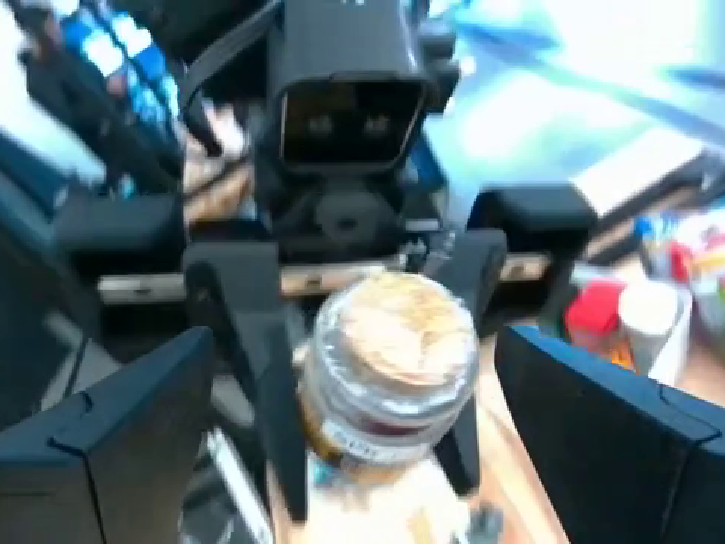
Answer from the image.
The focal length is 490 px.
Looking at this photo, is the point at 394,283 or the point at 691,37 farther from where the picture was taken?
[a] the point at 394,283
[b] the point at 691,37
b
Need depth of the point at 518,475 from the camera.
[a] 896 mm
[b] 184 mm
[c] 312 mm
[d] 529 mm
d
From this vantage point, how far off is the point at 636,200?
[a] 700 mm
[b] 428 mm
a
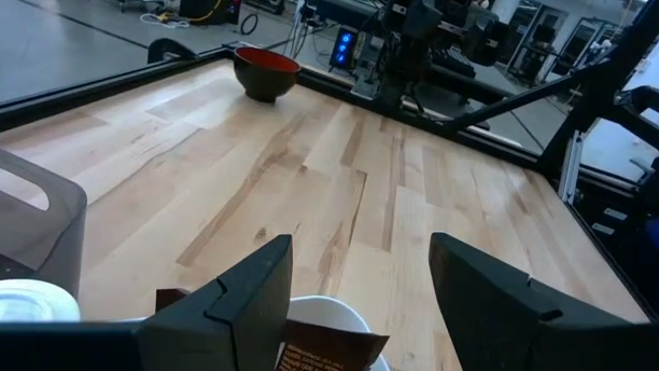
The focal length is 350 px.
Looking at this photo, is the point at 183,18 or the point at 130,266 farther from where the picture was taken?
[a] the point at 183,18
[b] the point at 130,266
a
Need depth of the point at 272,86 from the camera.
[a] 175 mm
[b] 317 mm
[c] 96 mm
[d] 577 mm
d
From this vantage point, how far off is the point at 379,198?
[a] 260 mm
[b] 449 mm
b
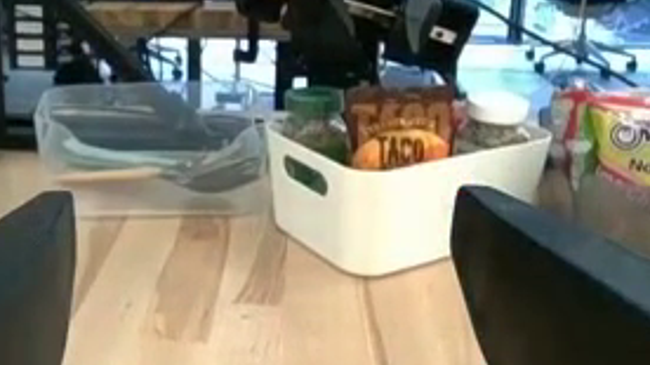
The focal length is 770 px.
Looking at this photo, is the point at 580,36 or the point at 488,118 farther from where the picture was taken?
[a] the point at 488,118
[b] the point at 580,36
b
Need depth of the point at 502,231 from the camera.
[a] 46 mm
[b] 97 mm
b
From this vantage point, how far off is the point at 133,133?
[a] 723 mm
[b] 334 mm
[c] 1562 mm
a
